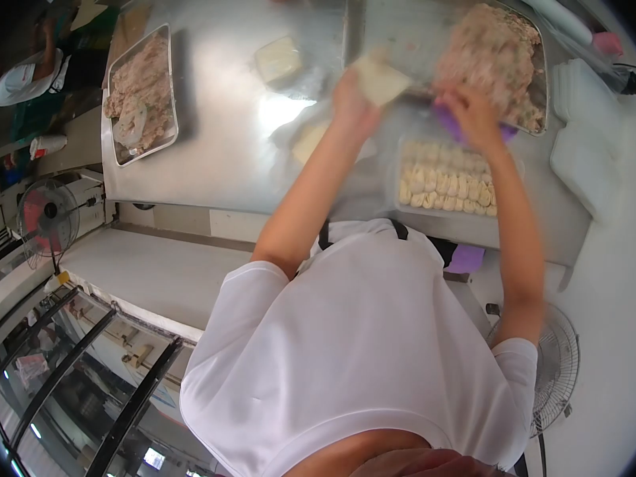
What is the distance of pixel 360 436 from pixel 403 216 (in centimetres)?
51.9

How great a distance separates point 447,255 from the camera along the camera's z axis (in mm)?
596

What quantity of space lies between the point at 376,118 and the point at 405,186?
0.201 metres

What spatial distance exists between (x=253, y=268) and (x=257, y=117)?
0.382 m

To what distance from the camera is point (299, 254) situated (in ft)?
1.248

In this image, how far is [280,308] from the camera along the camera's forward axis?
23.8cm

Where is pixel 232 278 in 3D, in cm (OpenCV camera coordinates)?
(-11.9, 5.6, 32.5)

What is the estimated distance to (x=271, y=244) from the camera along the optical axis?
35.8cm

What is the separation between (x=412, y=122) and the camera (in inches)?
18.23

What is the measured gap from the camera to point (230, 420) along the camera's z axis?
15.3 cm

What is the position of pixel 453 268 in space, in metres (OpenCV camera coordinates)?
(0.739, 0.159, 1.179)

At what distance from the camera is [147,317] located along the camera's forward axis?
3.027 ft

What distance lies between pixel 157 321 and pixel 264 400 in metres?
1.067

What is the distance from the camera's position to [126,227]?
5.925ft

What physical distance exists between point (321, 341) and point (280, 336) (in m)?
0.038

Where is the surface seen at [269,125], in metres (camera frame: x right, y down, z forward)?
(-0.112, -0.262, 0.517)

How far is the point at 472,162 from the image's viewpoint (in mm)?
450
